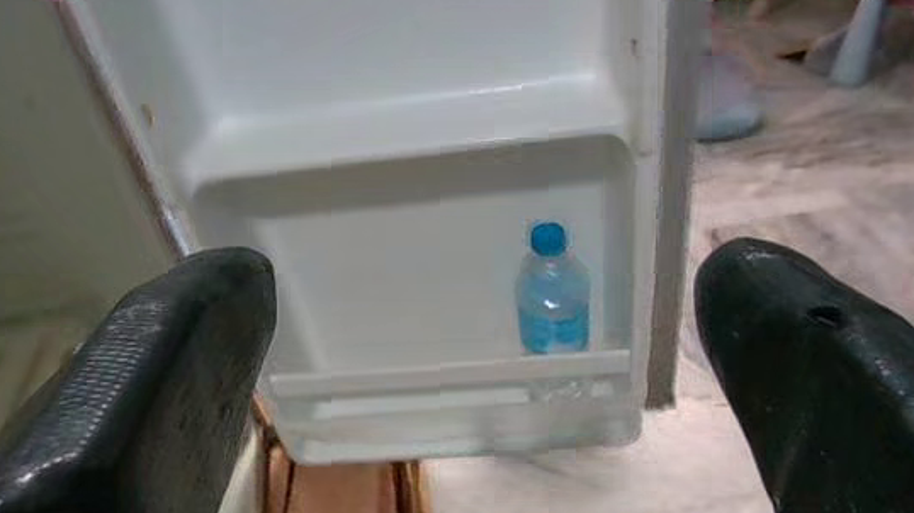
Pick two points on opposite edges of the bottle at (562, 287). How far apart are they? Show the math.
Real span ≈ 6.1 cm
Endpoints: (515, 287), (590, 287)
Apparent span = 590 - 515 = 75 px
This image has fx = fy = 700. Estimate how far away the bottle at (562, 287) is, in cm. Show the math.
Depth = focal length × real span / apparent span = 700 × 6.1 / 75 = 56.9 cm
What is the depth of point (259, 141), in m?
0.509
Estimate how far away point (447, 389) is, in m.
0.637
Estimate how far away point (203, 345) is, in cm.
7.5
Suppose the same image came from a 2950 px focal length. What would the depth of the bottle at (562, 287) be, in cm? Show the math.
Depth = focal length × real span / apparent span = 2950 × 6.1 / 75 = 239.9 cm
